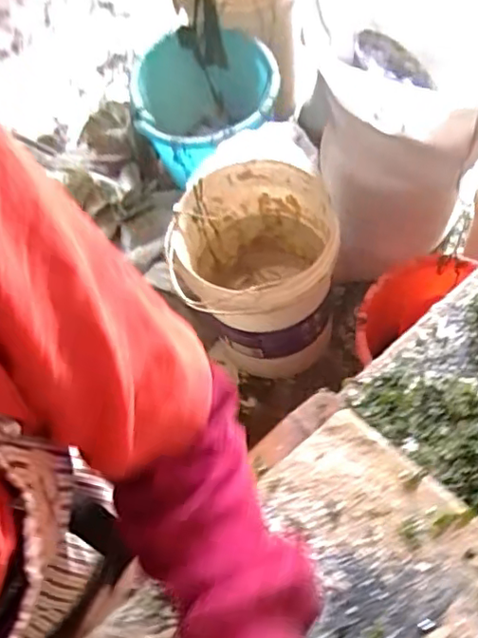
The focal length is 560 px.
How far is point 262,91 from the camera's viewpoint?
164.8cm

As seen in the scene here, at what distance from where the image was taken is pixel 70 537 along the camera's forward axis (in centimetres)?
43.5

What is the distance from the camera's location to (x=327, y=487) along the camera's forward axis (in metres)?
0.457

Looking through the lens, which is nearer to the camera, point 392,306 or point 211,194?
point 392,306

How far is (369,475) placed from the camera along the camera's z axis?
0.452 meters

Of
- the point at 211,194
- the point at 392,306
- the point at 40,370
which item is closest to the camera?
the point at 40,370

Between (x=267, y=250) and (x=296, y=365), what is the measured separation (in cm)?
28.9

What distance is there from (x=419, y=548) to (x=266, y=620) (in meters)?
0.168

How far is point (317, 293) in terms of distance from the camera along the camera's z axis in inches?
46.68

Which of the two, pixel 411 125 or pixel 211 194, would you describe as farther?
pixel 211 194

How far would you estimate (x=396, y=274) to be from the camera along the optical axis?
1206mm

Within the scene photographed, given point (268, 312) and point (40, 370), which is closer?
point (40, 370)

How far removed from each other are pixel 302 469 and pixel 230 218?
38.66 inches

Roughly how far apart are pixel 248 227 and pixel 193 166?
0.742 ft

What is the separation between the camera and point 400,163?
1.123 meters

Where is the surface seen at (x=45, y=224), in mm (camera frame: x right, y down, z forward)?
(-70, -30, 246)

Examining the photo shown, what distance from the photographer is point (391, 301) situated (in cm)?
117.8

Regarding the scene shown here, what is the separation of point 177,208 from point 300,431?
0.833 meters

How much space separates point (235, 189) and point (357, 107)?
34.9 centimetres

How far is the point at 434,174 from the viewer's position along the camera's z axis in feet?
3.601

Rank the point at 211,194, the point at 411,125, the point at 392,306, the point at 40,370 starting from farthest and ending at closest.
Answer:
the point at 211,194 → the point at 392,306 → the point at 411,125 → the point at 40,370

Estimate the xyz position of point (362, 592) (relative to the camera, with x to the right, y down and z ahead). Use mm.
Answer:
(95, 211, 393)

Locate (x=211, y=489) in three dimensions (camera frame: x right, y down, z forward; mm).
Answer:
(-17, 102, 331)
